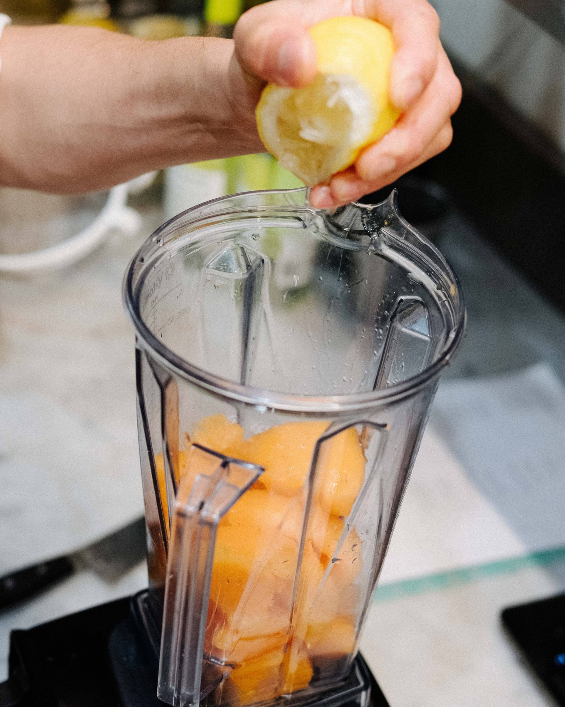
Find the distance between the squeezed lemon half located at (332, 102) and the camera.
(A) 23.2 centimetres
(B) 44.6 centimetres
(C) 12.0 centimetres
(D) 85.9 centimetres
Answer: B
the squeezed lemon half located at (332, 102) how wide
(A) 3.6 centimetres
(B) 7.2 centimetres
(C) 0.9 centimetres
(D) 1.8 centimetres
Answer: B
